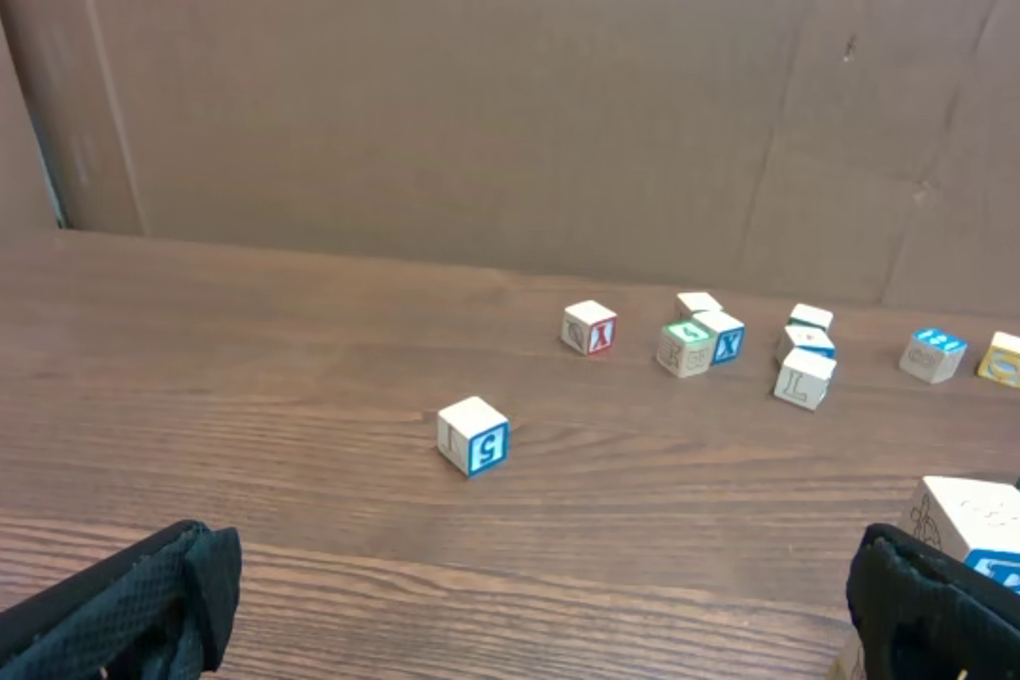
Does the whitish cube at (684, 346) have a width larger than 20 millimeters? Yep.
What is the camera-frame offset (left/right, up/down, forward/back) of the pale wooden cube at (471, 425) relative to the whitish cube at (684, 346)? Left: 149 millimeters; down: 44 millimeters; back: 102 millimeters.
